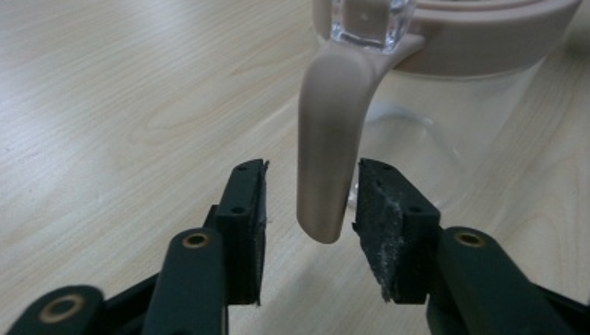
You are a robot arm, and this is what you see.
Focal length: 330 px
> What depth would a depth sensor at the camera report for the surface at [224, 117]? Report lengths in centimeters. Reply in plain English.
Looks like 20.0 cm.
> What depth would a depth sensor at the camera report for the surface at [407, 153]? Report lengths in centimeters. Reply in plain English.
Looks like 17.6 cm.
> What depth would a depth sensor at the camera report for the surface at [385, 2]? Report lengths in centimeters. Reply in plain English.
Looks like 7.1 cm.
